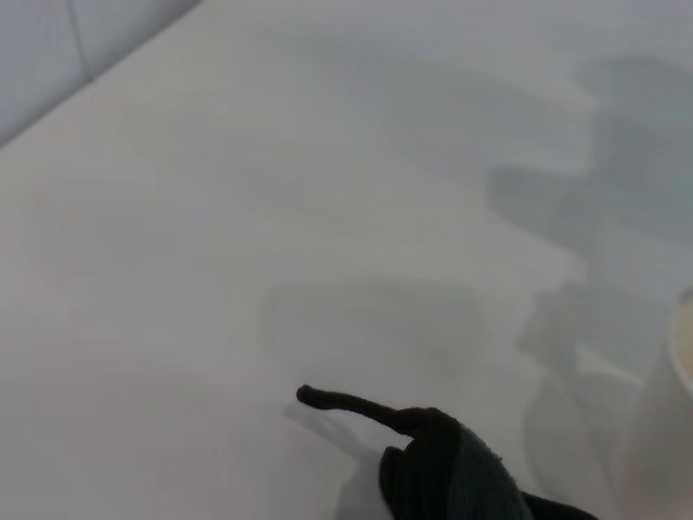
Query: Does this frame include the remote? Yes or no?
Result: no
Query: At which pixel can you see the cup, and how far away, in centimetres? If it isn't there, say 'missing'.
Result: (677, 402), 19.5 cm
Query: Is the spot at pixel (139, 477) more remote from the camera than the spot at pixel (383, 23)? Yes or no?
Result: no
